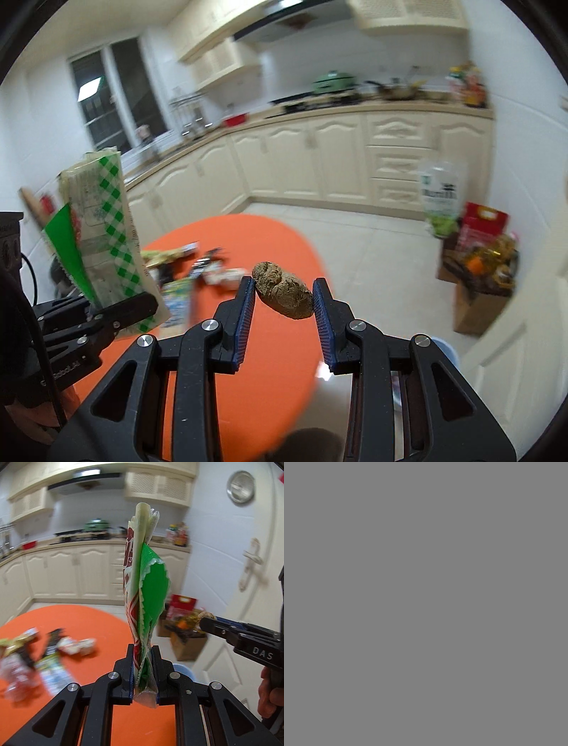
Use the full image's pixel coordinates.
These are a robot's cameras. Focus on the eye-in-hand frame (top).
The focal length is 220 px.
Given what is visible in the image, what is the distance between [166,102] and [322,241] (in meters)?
1.915

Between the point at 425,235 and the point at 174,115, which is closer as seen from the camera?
the point at 425,235

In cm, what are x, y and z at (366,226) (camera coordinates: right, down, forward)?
(55.8, -1.6, 134.6)

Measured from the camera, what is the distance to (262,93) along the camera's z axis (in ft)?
5.912

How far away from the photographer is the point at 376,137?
3.598 ft

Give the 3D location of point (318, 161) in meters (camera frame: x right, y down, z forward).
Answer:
(0.248, -0.456, 1.420)

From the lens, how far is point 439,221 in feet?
3.356

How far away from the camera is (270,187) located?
1798 mm

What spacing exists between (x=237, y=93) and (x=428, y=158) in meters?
1.888

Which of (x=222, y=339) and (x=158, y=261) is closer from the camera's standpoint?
(x=222, y=339)

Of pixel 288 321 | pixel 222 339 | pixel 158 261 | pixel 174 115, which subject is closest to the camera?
pixel 222 339

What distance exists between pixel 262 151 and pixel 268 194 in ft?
1.290

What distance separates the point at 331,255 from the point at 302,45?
1647 millimetres

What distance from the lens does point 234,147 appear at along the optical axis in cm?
174.6

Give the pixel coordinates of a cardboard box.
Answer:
(479, 305)

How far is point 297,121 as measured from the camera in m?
1.310

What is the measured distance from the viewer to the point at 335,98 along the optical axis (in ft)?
3.872

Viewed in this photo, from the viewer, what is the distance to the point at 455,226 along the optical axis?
945mm
